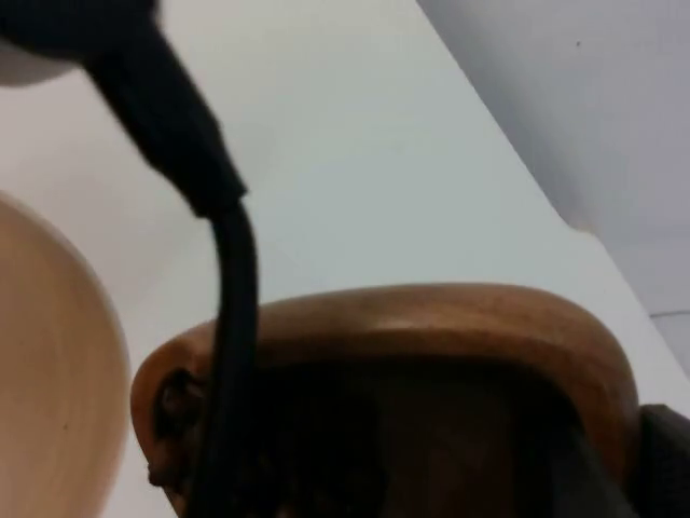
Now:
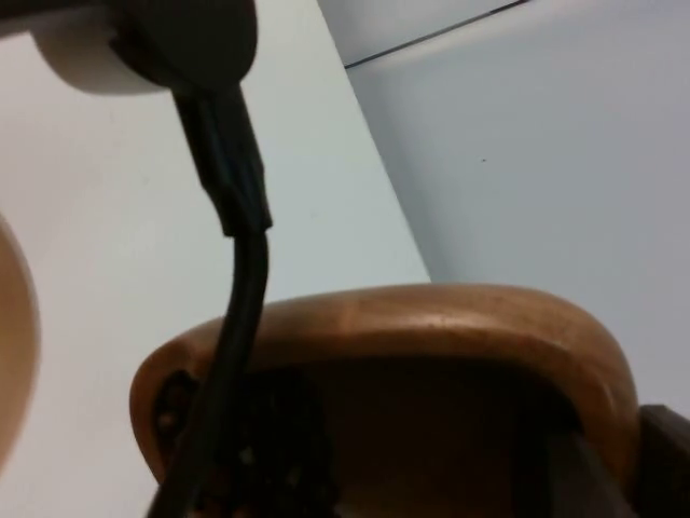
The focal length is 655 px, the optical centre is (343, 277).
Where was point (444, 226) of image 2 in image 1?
[543, 130]
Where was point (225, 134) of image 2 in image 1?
[157, 99]
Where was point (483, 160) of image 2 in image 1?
[574, 47]
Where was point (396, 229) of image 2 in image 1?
[488, 145]
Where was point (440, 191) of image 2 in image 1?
[531, 93]
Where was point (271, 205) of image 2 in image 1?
[348, 150]
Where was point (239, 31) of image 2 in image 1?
moved
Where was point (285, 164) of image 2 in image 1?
[355, 103]
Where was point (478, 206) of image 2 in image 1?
[577, 100]
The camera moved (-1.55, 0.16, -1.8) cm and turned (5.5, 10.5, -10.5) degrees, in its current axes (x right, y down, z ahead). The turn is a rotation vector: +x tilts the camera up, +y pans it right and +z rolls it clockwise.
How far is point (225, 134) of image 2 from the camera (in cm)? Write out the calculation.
Match in image 1: (157, 99)
Lens distortion: small
Without the rotation = (157, 99) rotated by (-5.5, -10.5, 10.5) degrees = (58, 112)
Disparity in x = 58 - 225 = -167 px
Pixels from centre = 58 - 343 = -285 px
Depth = (focal length · move right - pixels from centre · move ahead) / disparity = (655 · (-1.55) - (-285) · (-1.8)) / (-167) = (-1015.25 - 513) / (-167) = -1528.25 / (-167) = 9.2 cm
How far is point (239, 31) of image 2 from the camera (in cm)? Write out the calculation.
Match in image 1: it moved, so can't triangulate
Estimated depth ≈ 8.8 cm
